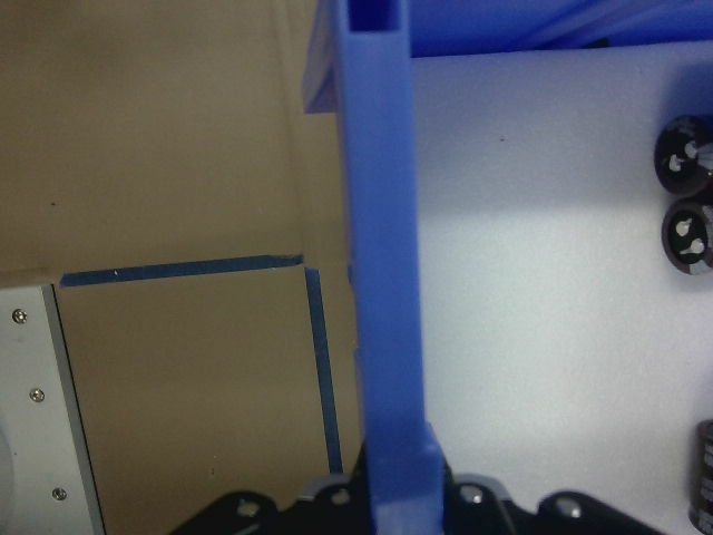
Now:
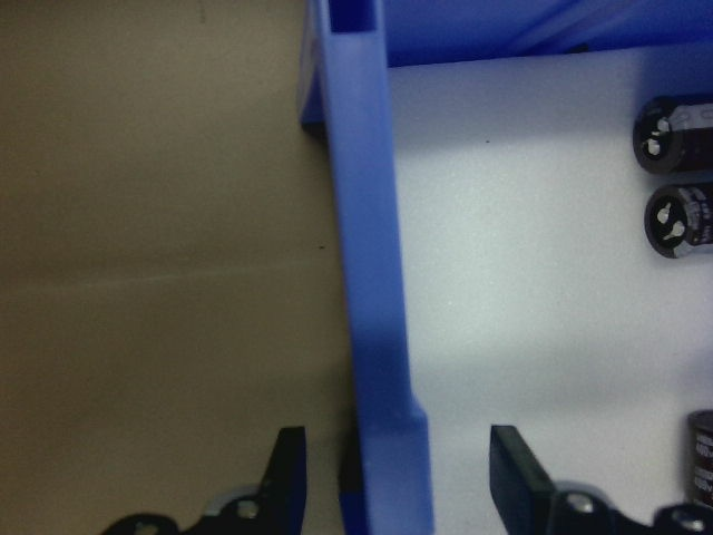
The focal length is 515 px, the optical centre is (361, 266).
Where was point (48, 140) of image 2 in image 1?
out of view
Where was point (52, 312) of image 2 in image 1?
out of view
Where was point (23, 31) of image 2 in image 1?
out of view
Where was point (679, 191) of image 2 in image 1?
moved
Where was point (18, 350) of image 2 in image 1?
out of view
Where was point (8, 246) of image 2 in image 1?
out of view
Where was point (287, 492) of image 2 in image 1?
on the gripper
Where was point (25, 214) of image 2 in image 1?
out of view
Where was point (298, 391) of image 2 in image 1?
out of view
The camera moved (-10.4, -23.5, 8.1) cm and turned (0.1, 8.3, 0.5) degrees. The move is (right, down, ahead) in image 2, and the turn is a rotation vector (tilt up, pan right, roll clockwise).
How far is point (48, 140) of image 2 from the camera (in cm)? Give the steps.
Match in image 1: out of view, so can't triangulate
Estimated depth ≈ 20.4 cm
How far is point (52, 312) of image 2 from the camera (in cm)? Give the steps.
Match in image 1: out of view, so can't triangulate
Estimated depth ≈ 21.3 cm
